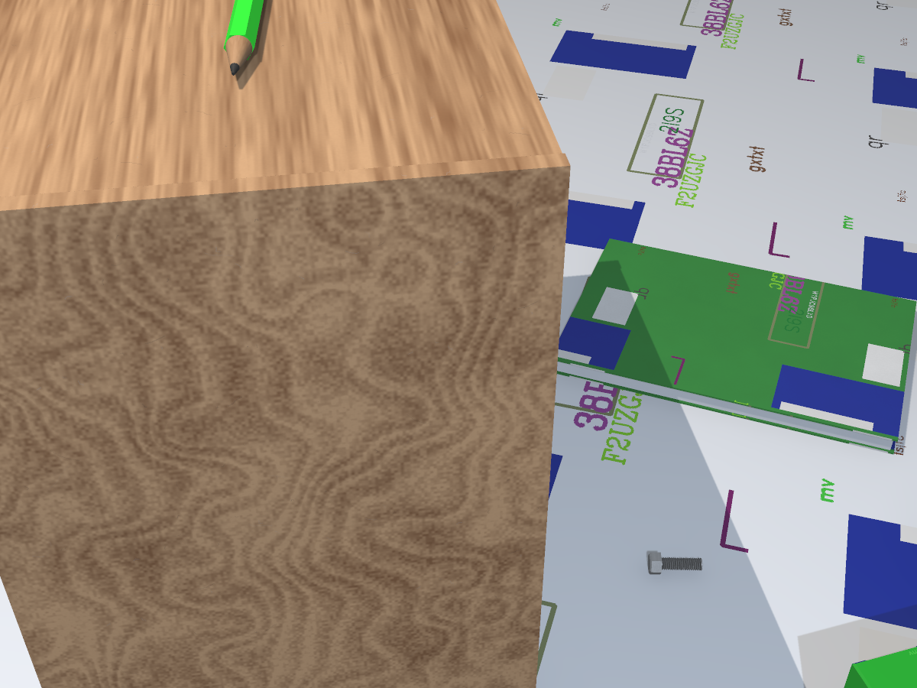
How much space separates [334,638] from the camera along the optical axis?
42.3 cm

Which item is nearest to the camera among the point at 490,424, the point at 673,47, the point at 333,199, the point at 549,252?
the point at 333,199

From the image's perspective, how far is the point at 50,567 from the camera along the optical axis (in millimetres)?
379

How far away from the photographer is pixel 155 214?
12.01 inches

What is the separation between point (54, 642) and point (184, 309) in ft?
0.487

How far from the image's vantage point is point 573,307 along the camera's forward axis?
2.343 ft

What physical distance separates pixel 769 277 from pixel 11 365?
19.82 inches

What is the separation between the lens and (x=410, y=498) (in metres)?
0.384

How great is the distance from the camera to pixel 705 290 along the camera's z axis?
27.98 inches

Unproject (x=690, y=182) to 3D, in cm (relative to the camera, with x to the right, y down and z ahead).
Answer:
(16.1, -11.2, 82.6)

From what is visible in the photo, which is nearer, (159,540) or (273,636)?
(159,540)

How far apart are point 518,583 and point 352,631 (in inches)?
2.41

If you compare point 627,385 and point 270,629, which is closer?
point 270,629

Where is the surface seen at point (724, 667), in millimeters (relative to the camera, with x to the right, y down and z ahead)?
(115, 140, 514)

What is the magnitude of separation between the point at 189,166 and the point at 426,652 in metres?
0.209

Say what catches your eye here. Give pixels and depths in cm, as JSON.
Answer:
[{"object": "bolt", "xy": [671, 563], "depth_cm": 55.0}]

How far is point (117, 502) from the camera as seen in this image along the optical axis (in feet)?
1.201

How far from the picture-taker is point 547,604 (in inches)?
21.29
